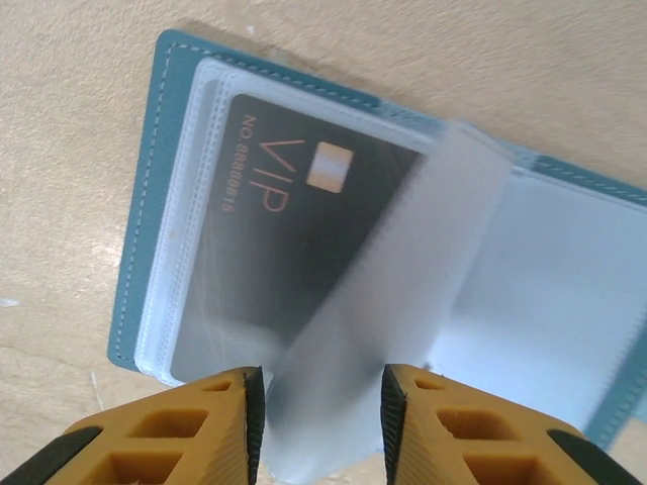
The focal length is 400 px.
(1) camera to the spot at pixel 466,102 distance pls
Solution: Estimated at 104 millimeters.
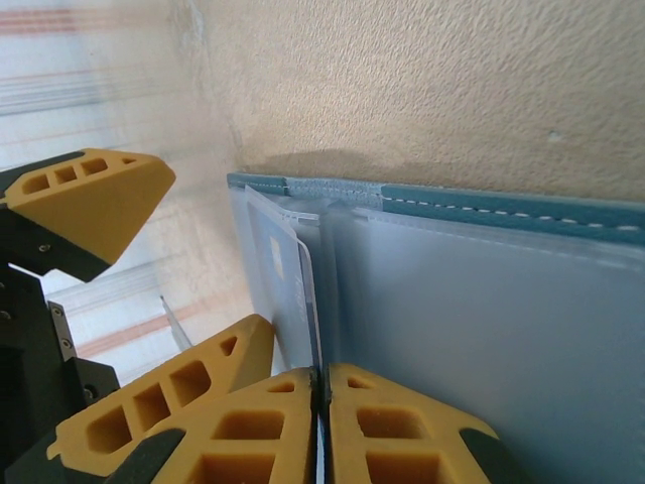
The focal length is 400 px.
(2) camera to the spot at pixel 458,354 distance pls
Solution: Estimated at 71 millimeters.
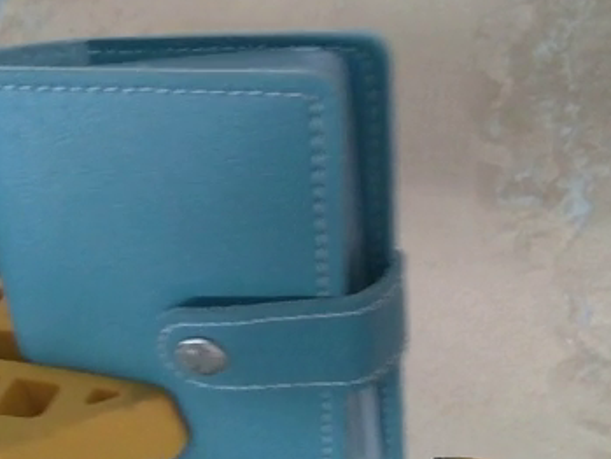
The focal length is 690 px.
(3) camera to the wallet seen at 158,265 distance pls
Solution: Estimated at 126 millimeters.
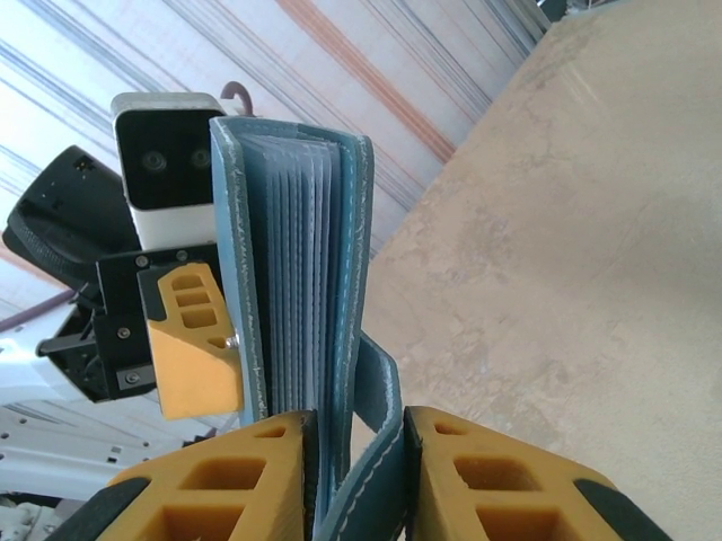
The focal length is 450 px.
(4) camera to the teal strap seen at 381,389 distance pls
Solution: Estimated at 91 millimeters.
